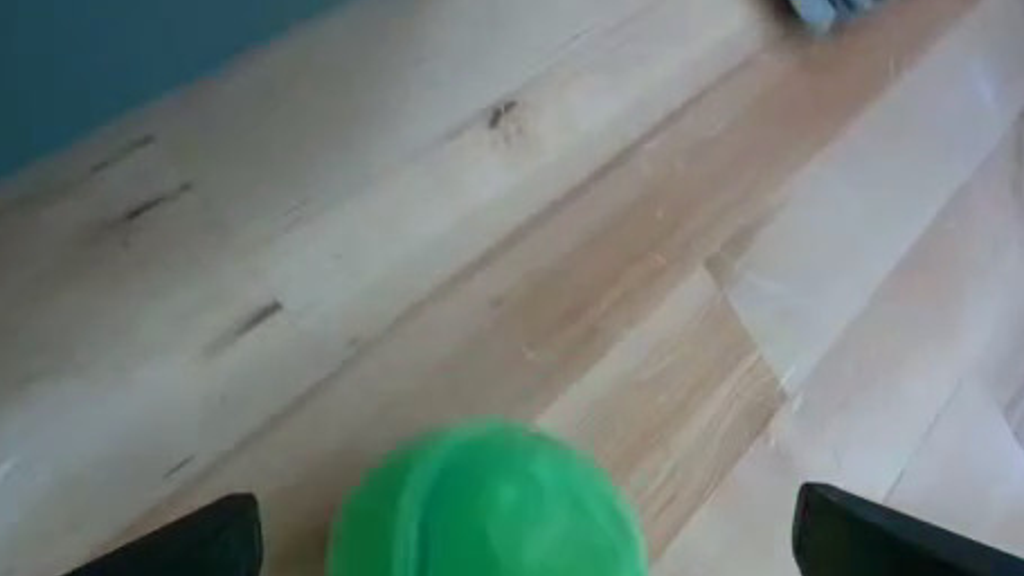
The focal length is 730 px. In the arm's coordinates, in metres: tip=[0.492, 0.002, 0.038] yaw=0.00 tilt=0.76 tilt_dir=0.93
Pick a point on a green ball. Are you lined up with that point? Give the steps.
Green ball: pixel (487, 572)
Where the gripper would land if it went straight down: (517, 521)
Error right in the image ~ -0.005 m
Error up in the image ~ -0.007 m
Image right, in the arm's axes = (cos(yaw), sin(yaw)) = (cos(0.00), sin(0.00)) = (1.000, 0.000)
Image up, in the arm's axes = (-sin(yaw), cos(yaw)) = (0.000, 1.000)
Move = error right * image right + error up * image up = -0.005 * (1.000, 0.000) + (-0.007) * (0.000, 1.000) = (-0.005, -0.007) m
Goal = tip + move = (0.492, 0.002) + (-0.005, -0.007) = (0.487, -0.005) m
Distance to move = sqrt((-0.005)**2 + (-0.007)**2) = 0.009 m
Lined up (within 0.02 m)? 0.009 < 0.02, so yes
